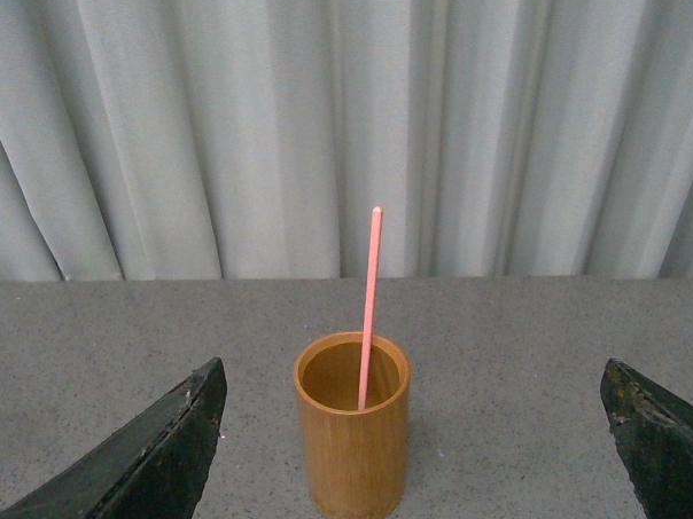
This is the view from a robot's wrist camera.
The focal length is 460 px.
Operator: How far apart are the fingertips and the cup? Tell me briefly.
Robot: About 222 millimeters.
